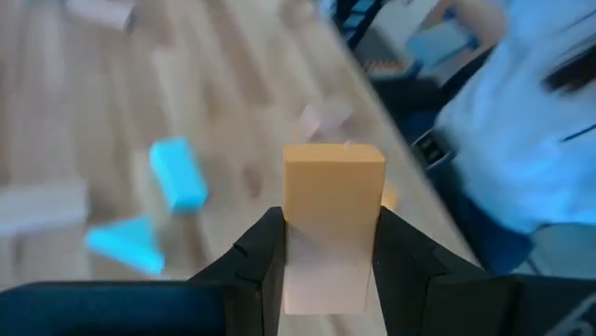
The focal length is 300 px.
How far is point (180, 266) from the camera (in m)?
0.256
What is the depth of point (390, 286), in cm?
8.2
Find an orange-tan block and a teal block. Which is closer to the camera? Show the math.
Orange-tan block: at (333, 173), depth ≈ 8.9 cm
Teal block: at (174, 164), depth ≈ 26.6 cm
Compare the depths: 8.9 < 26.6
Answer: orange-tan block
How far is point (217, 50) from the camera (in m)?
0.408
